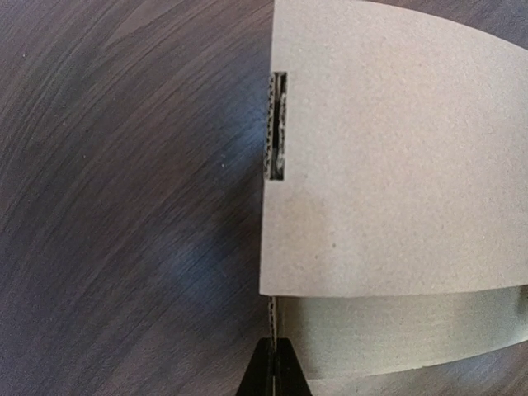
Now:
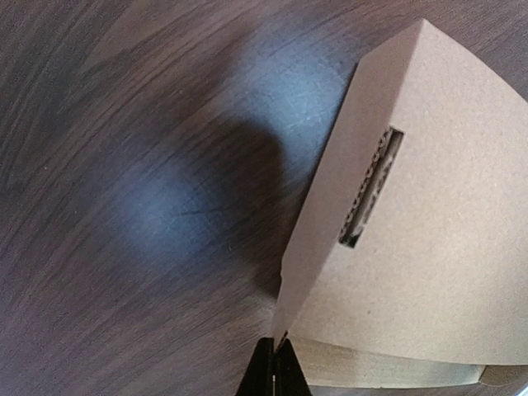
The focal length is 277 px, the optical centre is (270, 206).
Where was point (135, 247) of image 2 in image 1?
[135, 180]
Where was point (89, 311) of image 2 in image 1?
[81, 267]
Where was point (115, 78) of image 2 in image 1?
[133, 45]
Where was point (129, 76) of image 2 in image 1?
[143, 42]
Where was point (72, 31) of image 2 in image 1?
[100, 21]
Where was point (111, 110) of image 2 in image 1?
[127, 67]
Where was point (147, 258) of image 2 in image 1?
[145, 190]
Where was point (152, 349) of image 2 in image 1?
[142, 309]
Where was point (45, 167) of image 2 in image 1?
[64, 123]
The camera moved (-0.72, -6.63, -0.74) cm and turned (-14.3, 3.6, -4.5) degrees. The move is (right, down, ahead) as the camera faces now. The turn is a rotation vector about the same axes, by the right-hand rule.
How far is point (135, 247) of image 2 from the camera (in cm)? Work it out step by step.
Same point in image 1: (135, 180)
Lens distortion: too large to triangulate
Depth ≈ 11.8 cm
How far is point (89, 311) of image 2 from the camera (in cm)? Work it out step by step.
Same point in image 1: (81, 267)
Lens distortion: too large to triangulate
Depth ≈ 12.7 cm
